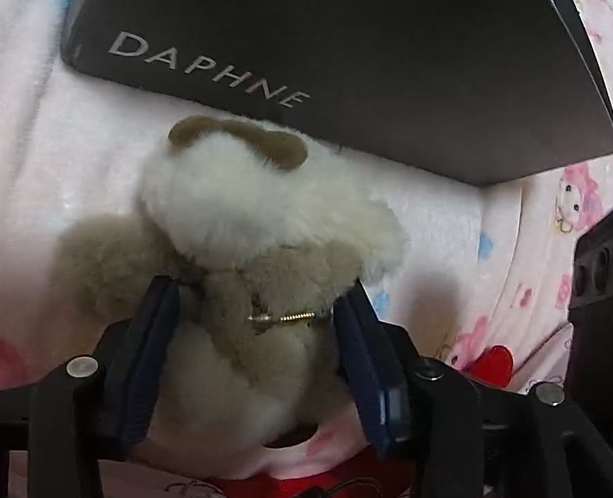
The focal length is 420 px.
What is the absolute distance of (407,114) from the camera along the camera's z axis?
6.44 inches

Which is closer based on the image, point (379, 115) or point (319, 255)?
point (319, 255)

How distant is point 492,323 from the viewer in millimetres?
297

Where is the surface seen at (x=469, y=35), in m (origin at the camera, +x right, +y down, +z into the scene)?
(0.050, -0.059, 0.105)

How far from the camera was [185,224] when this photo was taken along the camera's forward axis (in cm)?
11.6

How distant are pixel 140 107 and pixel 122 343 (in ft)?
0.268

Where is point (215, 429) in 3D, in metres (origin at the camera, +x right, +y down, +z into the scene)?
(-0.026, 0.056, 0.119)

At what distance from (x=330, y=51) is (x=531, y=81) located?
0.079 metres

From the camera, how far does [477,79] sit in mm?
131

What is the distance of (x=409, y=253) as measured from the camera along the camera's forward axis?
233 millimetres

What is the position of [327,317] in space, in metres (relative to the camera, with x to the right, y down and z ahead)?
(0.006, 0.019, 0.118)

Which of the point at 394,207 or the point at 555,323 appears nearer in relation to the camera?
the point at 394,207

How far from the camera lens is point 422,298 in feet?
0.799

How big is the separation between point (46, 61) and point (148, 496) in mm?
157

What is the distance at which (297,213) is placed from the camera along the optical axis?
12.1 cm

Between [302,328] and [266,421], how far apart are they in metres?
0.033

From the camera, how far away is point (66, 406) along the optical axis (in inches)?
2.51

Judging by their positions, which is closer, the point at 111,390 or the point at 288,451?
the point at 111,390

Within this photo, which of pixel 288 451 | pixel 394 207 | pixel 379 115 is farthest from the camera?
pixel 394 207

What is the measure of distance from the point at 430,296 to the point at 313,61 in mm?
172

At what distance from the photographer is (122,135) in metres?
0.124

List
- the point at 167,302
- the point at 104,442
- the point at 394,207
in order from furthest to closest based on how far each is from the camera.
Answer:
1. the point at 394,207
2. the point at 167,302
3. the point at 104,442

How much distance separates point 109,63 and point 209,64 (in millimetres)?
32
